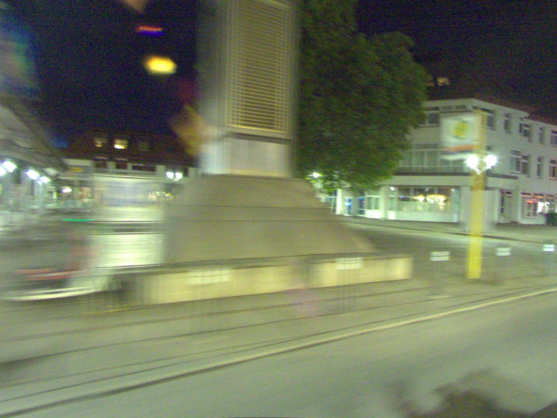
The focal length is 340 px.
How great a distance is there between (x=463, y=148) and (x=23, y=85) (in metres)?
8.04

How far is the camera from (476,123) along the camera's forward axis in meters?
7.60

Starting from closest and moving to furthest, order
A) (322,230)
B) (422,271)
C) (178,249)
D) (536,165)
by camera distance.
1. (178,249)
2. (322,230)
3. (422,271)
4. (536,165)

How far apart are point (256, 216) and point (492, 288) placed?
4.60 metres

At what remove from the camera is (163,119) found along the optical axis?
467 cm

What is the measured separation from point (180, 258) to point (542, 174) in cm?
4889

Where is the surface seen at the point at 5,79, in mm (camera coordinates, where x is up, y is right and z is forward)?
(1150, -2522, 3070)

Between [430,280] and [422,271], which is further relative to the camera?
[422,271]

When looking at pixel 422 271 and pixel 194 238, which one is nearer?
pixel 194 238

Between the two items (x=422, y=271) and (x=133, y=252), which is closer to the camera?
(x=133, y=252)

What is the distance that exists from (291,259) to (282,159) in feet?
8.37

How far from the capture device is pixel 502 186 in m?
38.0

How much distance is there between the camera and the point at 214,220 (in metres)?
6.13

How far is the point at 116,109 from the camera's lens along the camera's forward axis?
4388 millimetres

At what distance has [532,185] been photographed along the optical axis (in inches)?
1595

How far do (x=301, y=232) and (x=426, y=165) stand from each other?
2944cm

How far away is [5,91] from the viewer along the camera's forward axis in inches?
119

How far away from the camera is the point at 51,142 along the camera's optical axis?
1413cm

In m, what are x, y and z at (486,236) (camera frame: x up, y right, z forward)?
(-1.35, 10.62, 18.03)

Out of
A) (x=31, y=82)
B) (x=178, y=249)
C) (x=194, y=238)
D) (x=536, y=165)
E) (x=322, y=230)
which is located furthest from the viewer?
(x=536, y=165)

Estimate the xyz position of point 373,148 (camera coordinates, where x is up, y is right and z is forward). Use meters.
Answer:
(3.36, 5.50, 20.32)

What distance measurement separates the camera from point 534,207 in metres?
40.3

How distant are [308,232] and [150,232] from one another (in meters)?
3.31
